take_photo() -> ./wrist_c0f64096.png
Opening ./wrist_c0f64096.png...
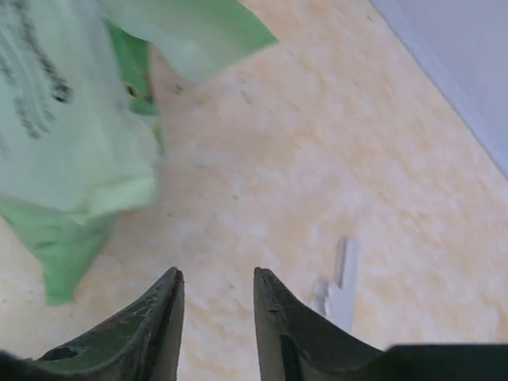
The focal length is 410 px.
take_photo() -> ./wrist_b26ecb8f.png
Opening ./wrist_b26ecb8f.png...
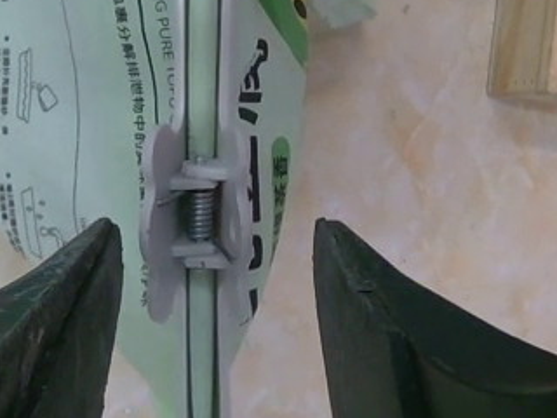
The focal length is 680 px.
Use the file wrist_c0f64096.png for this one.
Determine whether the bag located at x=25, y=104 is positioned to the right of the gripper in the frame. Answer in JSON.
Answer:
{"result": false}
